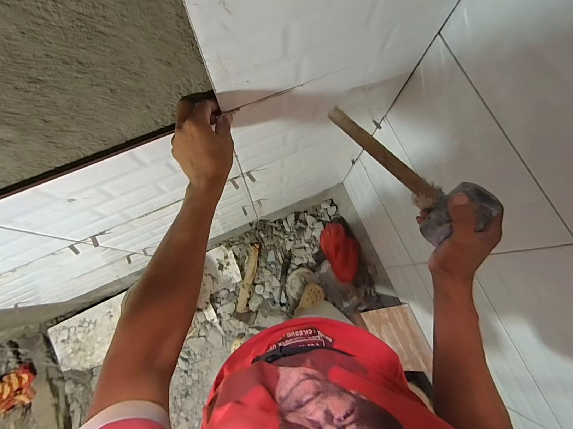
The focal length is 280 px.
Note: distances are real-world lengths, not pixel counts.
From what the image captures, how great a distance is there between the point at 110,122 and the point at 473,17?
558 mm

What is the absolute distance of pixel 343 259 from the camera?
4.382 feet

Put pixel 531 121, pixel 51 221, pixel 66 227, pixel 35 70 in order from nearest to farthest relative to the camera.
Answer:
1. pixel 35 70
2. pixel 531 121
3. pixel 51 221
4. pixel 66 227

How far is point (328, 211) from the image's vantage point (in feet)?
5.053

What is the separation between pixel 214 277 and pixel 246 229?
28.3 centimetres

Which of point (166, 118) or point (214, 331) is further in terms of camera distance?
point (214, 331)

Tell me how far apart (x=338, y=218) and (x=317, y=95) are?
1.078 meters

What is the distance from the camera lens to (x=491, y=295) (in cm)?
62.0

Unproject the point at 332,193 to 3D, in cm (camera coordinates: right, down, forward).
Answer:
(25.3, -11.8, 153.7)

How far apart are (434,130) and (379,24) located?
28.3 centimetres

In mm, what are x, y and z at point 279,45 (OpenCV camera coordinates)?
(-9, -219, 359)

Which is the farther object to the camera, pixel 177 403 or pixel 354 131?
pixel 177 403

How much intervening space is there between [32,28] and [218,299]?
4.160 ft

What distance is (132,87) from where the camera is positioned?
348mm

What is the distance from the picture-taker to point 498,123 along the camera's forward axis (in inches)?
17.65

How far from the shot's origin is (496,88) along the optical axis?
1.431 feet

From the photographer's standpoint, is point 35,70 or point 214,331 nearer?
point 35,70

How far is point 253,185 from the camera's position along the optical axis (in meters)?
0.803

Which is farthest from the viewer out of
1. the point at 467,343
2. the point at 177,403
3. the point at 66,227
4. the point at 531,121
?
the point at 177,403

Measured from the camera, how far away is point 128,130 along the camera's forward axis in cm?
41.3

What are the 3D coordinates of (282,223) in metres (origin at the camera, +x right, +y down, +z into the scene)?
(-0.018, 0.047, 1.474)

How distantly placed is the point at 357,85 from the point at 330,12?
203 millimetres

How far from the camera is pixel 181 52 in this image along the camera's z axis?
32.9 cm
